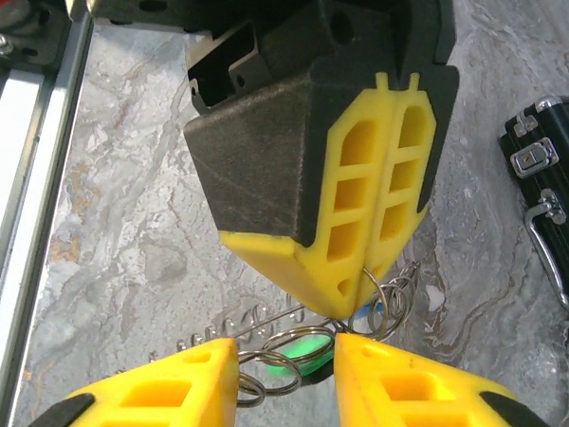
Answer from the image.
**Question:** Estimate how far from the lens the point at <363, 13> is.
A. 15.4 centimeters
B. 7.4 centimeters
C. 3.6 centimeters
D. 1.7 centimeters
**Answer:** B

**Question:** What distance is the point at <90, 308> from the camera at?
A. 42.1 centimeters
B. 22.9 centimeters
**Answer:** B

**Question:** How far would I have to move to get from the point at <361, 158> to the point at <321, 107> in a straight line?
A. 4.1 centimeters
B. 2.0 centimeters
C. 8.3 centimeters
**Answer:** B

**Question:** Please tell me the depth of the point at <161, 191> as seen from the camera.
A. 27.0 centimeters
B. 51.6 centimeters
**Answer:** A

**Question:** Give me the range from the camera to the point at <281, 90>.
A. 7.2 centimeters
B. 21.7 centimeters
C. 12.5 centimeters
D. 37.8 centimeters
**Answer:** A

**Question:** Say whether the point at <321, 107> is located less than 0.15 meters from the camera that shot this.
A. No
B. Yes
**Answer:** B

